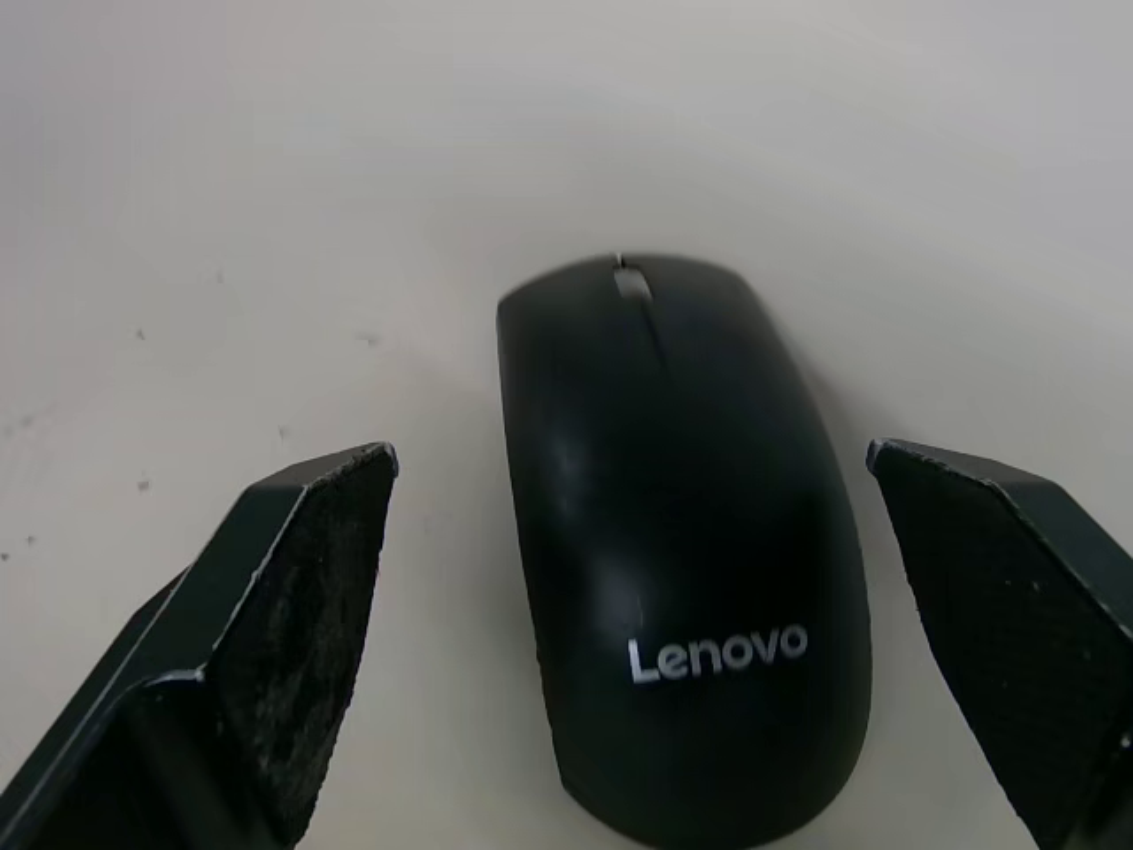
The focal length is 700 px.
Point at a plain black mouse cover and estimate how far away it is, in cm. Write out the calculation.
Location: (691, 549)
Endpoints: (527, 576), (852, 524)
Size in pixels = sqrt((852 - 527)**2 + (576 - 524)**2) = 329 px
Physical size ~ 5.2 cm
Depth = focal length * physical size / size in pixels = 700 * 5.2 / 329 = 11.1 cm
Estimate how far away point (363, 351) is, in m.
0.155
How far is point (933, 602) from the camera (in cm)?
8.8
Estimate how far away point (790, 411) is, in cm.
12.2
